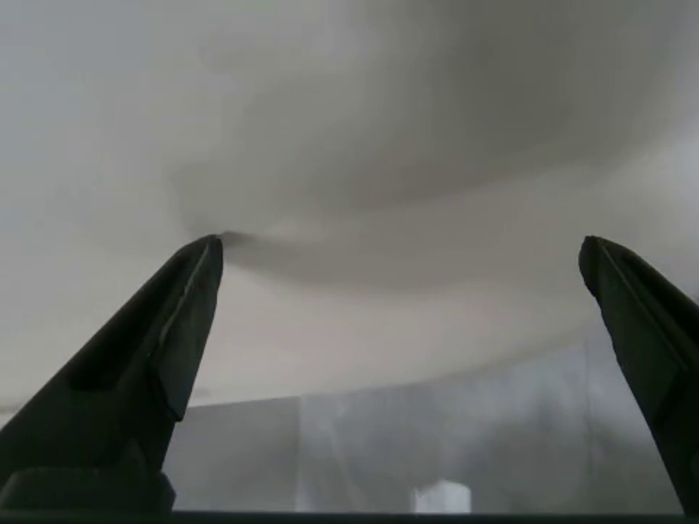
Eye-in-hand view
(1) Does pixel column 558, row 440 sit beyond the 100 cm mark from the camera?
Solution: no
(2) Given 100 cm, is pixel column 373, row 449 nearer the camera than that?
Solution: yes
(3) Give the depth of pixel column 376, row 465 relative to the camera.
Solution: 83.9 cm
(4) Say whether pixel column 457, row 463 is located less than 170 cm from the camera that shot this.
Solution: yes
